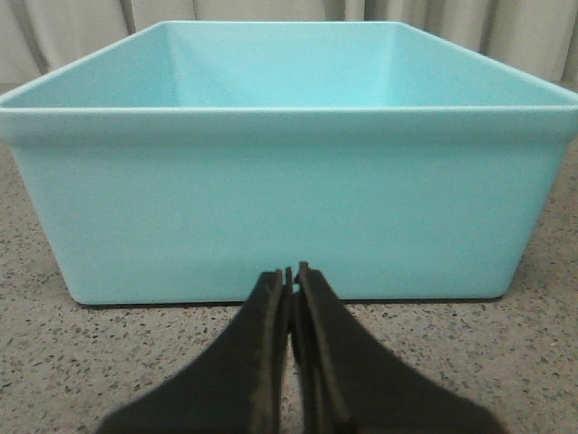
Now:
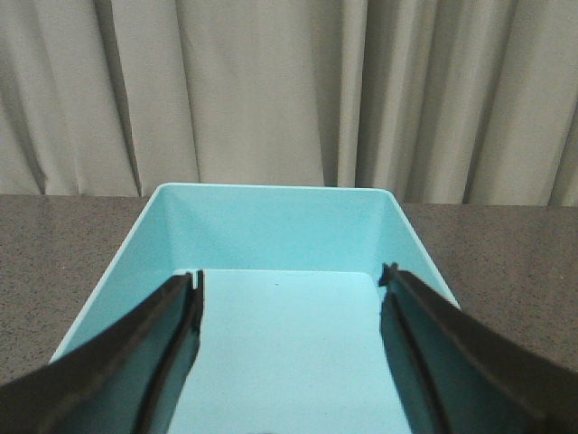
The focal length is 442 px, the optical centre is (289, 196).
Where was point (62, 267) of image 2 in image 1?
hidden
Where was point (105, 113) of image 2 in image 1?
out of view
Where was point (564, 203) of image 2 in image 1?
out of view
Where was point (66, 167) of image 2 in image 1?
[68, 53]
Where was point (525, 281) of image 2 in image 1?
hidden
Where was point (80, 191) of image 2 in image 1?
hidden
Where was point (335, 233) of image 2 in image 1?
[343, 74]
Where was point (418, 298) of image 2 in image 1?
on the gripper
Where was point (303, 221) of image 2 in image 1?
[310, 61]
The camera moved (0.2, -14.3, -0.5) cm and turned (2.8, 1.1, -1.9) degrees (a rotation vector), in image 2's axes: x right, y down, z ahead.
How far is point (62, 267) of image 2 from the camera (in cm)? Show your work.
Same point in image 1: hidden, so can't triangulate
Depth by eye: about 49.7 cm
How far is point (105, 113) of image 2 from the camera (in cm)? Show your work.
Same point in image 1: out of view, so can't triangulate
Depth by eye: about 59.7 cm
